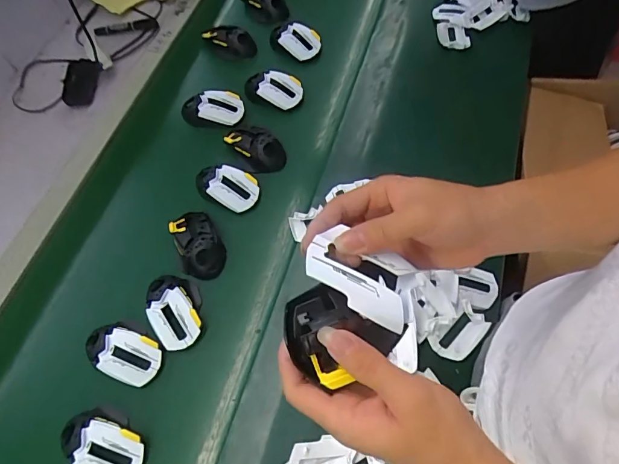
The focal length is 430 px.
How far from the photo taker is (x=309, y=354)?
274 millimetres

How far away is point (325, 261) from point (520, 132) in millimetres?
641

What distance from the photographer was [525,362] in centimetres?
38.5

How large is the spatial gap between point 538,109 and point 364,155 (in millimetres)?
339

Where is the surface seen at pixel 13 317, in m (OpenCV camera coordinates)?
(-0.611, 0.176, 0.893)

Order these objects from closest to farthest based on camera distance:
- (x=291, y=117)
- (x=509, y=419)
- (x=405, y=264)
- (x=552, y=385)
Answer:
(x=405, y=264)
(x=552, y=385)
(x=509, y=419)
(x=291, y=117)

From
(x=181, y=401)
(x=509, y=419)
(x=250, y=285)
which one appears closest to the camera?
(x=509, y=419)

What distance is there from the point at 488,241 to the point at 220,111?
58.9 centimetres

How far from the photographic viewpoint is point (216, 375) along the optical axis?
23.35 inches

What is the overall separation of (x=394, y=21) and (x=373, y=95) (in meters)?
0.190

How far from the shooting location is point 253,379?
0.559m

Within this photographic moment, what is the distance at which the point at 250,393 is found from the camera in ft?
1.814

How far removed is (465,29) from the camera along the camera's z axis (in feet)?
2.718

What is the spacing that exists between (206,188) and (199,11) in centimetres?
53.6

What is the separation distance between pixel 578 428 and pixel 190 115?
719mm

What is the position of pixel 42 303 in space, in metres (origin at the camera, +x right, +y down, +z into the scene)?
(-0.570, 0.153, 0.922)

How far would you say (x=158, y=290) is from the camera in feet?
2.000

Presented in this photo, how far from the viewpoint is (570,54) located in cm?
85.8

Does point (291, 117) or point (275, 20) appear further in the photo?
point (275, 20)

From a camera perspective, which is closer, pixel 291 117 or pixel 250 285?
pixel 250 285

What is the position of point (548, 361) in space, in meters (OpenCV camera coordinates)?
(0.197, 0.107, 0.357)

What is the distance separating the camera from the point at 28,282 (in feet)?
2.916

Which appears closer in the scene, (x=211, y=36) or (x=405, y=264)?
(x=405, y=264)
